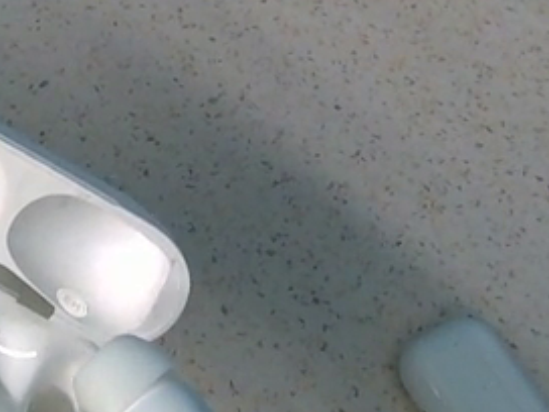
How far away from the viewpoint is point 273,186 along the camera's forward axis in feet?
1.243

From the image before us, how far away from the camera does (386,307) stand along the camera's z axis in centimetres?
36.0

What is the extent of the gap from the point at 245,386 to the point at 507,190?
164 millimetres

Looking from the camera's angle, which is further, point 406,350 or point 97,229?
point 406,350

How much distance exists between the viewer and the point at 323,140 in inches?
15.61

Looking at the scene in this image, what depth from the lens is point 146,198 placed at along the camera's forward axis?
364mm

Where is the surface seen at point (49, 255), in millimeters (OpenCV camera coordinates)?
(-34, 7, 116)

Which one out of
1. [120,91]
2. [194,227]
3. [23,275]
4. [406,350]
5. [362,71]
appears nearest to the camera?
[23,275]

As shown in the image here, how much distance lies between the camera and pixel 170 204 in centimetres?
36.4

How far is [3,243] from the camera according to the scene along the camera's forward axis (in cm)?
11.3

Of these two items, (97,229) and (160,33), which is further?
(160,33)

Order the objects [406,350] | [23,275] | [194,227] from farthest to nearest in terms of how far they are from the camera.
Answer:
[194,227]
[406,350]
[23,275]

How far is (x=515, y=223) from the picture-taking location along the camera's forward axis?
393mm

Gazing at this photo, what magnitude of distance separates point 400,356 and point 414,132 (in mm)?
118

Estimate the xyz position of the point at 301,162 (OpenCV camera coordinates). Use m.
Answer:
(0.012, -0.021, 0.388)

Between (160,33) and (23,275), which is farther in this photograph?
(160,33)

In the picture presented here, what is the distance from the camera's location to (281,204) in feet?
1.230

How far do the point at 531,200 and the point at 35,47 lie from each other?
0.843ft

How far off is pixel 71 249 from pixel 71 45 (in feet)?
0.995

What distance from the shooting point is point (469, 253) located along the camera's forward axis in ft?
1.249

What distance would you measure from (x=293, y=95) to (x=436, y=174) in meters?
0.080

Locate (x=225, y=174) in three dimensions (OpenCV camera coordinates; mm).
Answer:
(-24, -15, 377)

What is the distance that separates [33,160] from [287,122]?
292 mm
